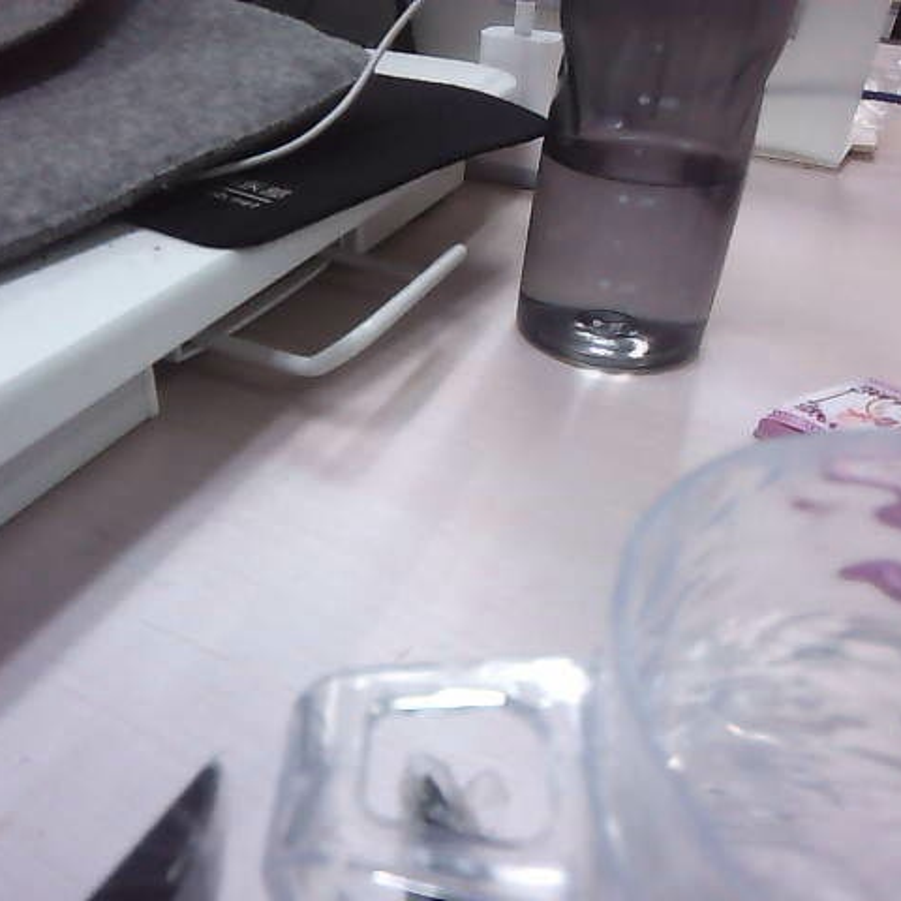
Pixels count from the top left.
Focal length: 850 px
Camera frame question: should the TCP go up or down to point at the smoky-grey bottle at 665,76?
up
The smoky-grey bottle at 665,76 — how far ahead of the fingertips along the approach axis? I need it in centimeters. Just the number.
21.4
What lateral correction lines the TCP up with the smoky-grey bottle at 665,76? I need it in centimeters.
right by 8.8
